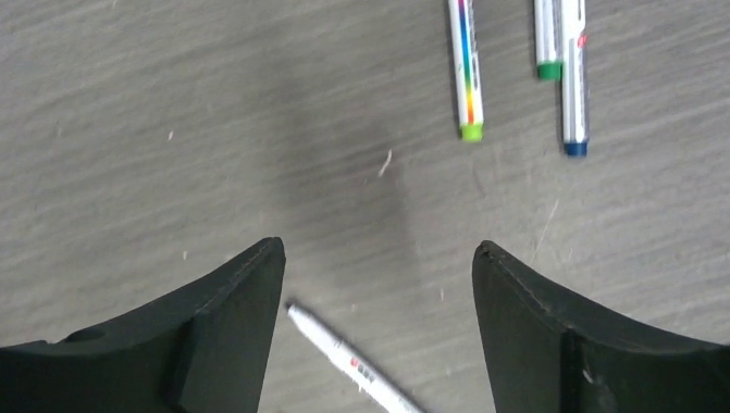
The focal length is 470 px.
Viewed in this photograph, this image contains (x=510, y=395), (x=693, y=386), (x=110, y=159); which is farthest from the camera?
(x=110, y=159)

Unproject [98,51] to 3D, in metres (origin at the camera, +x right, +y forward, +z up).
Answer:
(-0.123, 0.218, 0.072)

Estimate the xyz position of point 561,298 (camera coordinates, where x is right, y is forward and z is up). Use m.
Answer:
(0.040, 0.094, -0.019)

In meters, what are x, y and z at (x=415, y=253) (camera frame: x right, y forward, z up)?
(0.024, 0.223, -0.022)

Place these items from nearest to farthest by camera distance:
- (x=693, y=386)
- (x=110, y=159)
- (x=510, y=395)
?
(x=693, y=386), (x=510, y=395), (x=110, y=159)

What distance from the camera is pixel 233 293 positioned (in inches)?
4.04

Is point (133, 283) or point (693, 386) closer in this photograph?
point (693, 386)

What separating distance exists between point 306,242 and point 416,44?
0.10 meters

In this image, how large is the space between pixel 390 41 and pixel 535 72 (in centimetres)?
6.7

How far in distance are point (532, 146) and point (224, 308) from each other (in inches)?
6.44

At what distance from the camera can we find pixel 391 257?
224 mm

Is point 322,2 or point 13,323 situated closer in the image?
point 322,2

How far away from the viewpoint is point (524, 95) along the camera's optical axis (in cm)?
21.0

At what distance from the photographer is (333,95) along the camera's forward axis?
21.5cm

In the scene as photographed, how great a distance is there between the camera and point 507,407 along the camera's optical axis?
4.31 inches

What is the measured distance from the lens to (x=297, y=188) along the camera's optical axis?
0.22m

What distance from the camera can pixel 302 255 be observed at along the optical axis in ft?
0.74

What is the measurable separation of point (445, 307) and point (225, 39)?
0.529ft

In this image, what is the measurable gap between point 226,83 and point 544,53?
0.14 meters

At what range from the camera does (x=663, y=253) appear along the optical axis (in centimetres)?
21.7

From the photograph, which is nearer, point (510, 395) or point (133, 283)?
point (510, 395)

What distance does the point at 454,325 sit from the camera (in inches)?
8.95

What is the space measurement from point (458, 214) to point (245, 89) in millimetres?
114
